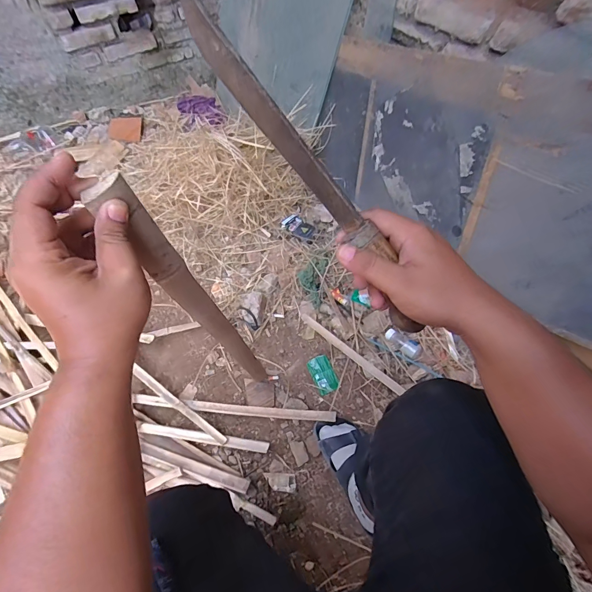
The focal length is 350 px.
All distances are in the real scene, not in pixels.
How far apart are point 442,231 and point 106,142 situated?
4.466ft

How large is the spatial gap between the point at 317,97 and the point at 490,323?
1138mm

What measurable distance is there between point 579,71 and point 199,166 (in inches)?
37.97

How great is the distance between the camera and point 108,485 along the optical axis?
0.762ft

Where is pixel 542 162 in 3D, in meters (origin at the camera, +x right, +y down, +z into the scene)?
(0.423, -0.227, 0.602)

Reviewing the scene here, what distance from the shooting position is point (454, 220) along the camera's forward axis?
2.606ft

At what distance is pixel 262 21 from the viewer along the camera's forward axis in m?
1.314

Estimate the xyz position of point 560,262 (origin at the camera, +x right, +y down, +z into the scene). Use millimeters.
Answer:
(497, -61, 650)

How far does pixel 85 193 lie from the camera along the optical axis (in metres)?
0.258

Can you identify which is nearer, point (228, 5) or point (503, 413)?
point (503, 413)

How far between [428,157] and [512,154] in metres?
0.206

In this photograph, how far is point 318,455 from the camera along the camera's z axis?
2.625 feet

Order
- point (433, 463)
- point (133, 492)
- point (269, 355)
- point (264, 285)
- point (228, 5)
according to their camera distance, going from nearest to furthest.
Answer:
point (133, 492), point (433, 463), point (269, 355), point (264, 285), point (228, 5)

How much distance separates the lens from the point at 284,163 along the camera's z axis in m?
1.169

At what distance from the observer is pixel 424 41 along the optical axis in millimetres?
896

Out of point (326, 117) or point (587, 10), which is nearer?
point (587, 10)

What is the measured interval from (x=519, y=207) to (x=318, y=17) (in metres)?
0.871

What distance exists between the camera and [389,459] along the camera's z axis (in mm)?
422

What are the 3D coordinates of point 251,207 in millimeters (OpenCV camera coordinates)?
(-139, -278, 1139)

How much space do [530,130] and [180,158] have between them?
0.978m

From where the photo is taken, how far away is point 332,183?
0.290 meters

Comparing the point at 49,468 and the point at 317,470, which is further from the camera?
the point at 317,470

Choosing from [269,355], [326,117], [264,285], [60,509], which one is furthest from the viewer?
[326,117]
